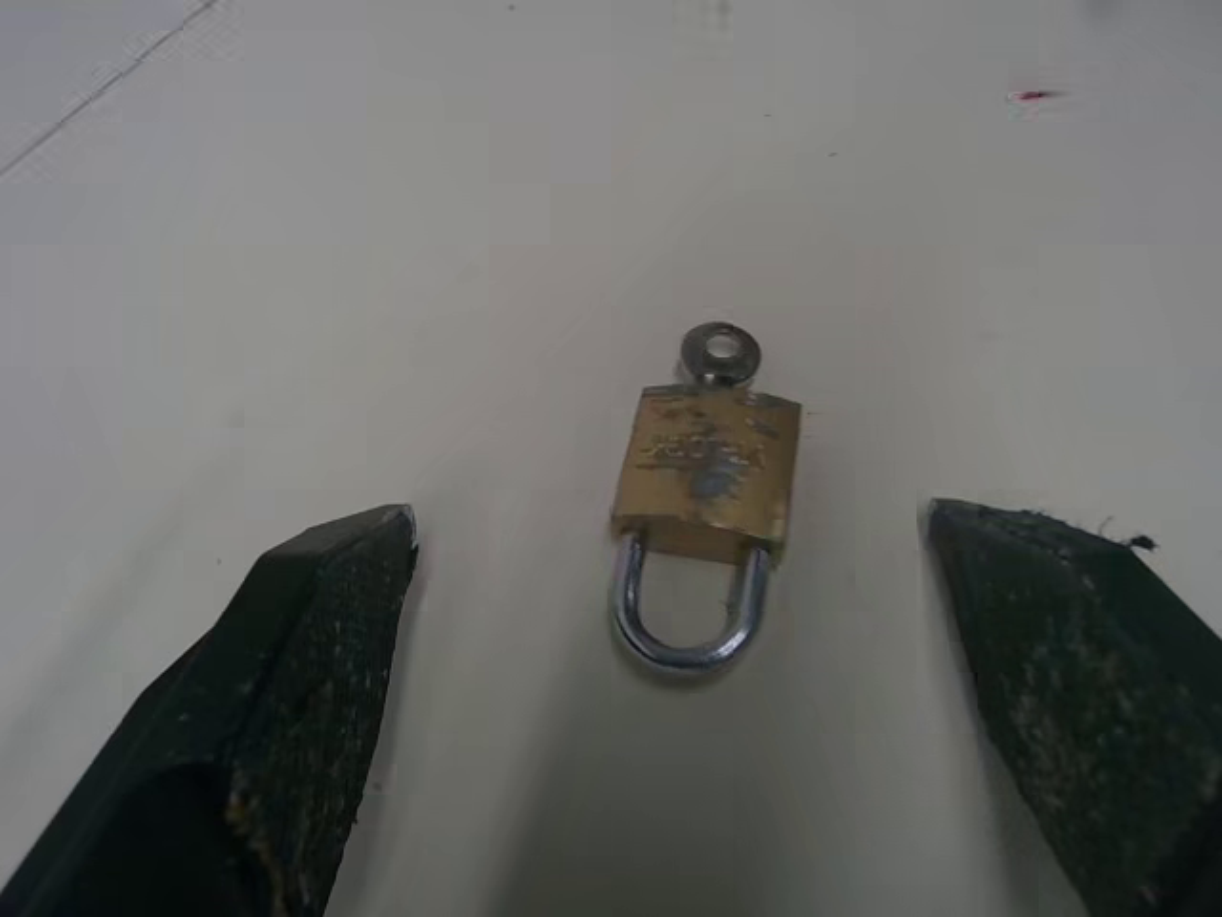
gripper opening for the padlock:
23 millimetres
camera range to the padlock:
100 millimetres
